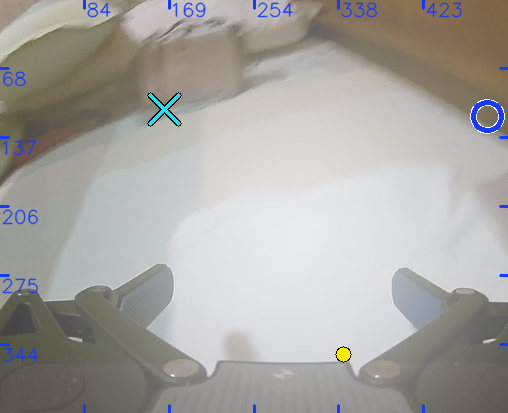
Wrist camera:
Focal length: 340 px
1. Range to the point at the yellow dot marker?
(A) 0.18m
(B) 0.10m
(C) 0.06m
A
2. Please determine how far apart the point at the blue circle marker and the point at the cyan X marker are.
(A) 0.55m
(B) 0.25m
A
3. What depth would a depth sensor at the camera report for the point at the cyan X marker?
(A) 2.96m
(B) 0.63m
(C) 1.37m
B
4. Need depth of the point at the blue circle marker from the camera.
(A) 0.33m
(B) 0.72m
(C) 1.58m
A
